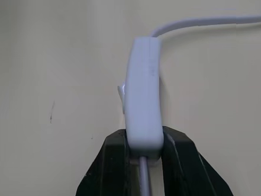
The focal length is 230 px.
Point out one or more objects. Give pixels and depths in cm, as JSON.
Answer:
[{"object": "switch", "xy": [143, 96], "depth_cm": 9.4}]

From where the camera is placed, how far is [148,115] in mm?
88

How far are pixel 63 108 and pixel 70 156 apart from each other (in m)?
0.03

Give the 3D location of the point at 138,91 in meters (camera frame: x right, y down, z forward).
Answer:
(0.003, -0.003, 0.096)

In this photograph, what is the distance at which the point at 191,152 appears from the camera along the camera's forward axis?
0.239 feet

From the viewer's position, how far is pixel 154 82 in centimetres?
9.9

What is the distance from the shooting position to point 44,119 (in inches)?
4.46

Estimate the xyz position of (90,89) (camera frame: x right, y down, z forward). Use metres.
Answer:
(-0.022, -0.004, 0.125)

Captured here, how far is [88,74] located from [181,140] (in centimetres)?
7.2

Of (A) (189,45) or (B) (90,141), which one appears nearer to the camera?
(B) (90,141)

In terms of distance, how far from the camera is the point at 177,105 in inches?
4.85

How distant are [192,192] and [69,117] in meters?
0.07

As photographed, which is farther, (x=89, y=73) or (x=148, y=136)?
(x=89, y=73)

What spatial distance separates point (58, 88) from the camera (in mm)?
124

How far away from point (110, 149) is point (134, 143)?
0.01 meters

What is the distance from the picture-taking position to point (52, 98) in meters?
0.12

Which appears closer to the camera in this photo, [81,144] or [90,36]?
[81,144]

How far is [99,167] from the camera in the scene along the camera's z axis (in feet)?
0.23
